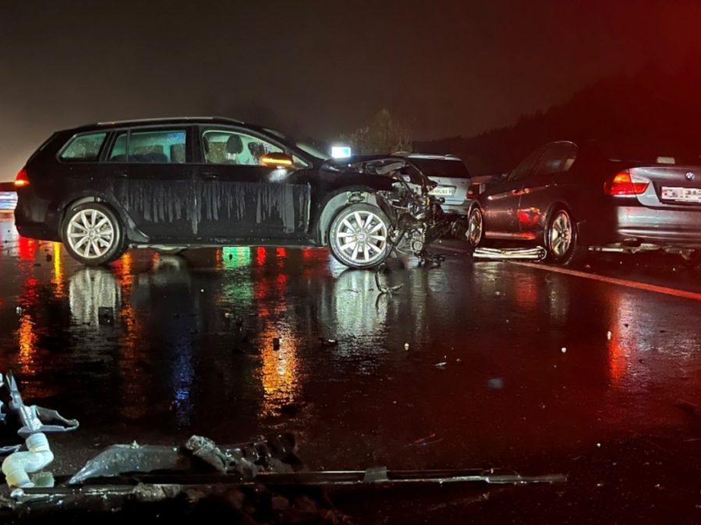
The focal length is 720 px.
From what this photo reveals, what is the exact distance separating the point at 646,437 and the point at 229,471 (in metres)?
1.89

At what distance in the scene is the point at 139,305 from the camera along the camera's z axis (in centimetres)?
651

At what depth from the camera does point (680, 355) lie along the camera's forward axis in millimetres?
4786

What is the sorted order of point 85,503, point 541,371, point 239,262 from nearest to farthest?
point 85,503 → point 541,371 → point 239,262

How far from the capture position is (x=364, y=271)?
9.03 m

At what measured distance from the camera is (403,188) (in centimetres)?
964

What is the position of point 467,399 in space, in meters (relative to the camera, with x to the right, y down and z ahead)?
(0.62, 0.73, 3.88)

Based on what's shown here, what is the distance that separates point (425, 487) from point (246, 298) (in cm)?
433

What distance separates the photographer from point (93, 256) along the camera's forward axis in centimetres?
919

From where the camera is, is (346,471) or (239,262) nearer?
(346,471)

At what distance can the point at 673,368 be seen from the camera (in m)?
4.47

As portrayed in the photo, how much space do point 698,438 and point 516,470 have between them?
975 mm

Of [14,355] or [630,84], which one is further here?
[630,84]

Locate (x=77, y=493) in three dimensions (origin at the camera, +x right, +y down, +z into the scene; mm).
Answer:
(-993, 839, 2605)

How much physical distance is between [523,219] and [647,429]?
7.40m

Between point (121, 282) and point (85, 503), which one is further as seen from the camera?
point (121, 282)

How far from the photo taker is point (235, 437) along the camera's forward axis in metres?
3.26

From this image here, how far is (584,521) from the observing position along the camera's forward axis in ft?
8.27

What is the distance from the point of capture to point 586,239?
908 cm

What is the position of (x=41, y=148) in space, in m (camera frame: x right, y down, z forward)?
(-3.99, -1.48, 9.26)

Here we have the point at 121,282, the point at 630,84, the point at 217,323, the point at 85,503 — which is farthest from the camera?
the point at 630,84

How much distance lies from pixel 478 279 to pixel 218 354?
4.37 metres

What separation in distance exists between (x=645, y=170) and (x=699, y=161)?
0.95 metres
